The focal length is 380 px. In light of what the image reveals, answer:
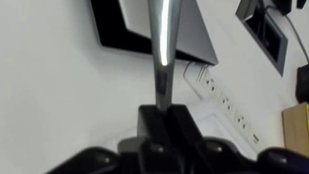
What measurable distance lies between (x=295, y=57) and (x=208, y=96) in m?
0.455

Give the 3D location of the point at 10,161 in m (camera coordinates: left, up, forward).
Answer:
(0.117, -0.061, 0.300)

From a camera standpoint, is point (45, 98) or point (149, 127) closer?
point (149, 127)

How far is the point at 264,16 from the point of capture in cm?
91.4

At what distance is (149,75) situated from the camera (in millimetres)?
499

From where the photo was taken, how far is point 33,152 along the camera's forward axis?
1.052ft

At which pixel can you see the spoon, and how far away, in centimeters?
(165, 8), 17.4 centimeters

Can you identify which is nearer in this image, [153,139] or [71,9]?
[153,139]

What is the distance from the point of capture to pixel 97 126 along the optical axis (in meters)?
0.392

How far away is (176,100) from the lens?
0.523 meters

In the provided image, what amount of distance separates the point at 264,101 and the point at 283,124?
58mm

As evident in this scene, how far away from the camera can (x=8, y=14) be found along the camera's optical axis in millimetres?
359

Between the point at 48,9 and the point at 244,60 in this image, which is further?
the point at 244,60

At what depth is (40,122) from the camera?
0.339 m

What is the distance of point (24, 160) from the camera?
31.0 centimetres

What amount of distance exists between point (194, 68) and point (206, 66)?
31 millimetres

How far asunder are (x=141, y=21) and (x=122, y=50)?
4.9 centimetres

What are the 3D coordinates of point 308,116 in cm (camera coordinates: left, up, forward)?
(-26.6, -5.2, 73.1)
